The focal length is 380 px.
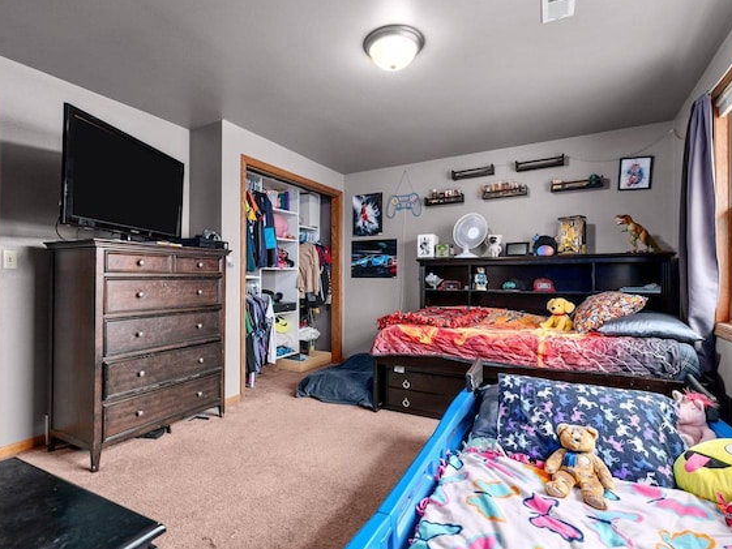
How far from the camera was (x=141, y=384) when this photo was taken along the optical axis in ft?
7.48

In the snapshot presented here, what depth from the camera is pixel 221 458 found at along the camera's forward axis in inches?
88.2

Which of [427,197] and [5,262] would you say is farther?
[427,197]

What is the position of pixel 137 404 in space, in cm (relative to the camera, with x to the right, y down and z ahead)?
(-139, 79, 226)

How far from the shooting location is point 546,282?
363 centimetres

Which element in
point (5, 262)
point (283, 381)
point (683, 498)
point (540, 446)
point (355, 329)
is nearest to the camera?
point (683, 498)

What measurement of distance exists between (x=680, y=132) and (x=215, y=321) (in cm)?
391

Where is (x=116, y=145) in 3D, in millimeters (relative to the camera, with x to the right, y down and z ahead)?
(-1564, -809, 2324)

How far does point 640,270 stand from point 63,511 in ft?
13.2

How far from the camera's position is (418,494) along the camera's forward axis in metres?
1.17

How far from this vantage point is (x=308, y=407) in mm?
3175

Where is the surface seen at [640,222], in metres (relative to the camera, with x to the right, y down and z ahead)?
(2.38, -0.46, 3.45)

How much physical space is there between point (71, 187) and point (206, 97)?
1150 mm

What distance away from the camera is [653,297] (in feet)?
10.4

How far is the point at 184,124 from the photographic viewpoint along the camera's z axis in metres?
3.23

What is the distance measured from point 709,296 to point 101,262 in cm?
342

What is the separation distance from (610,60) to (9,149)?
369 centimetres

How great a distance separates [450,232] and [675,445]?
9.86 ft

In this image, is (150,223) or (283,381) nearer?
(150,223)

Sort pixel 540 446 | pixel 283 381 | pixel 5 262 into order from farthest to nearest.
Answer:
pixel 283 381, pixel 5 262, pixel 540 446

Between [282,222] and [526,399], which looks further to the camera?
[282,222]

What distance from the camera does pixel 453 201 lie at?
13.7ft

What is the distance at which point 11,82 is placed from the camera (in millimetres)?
2229
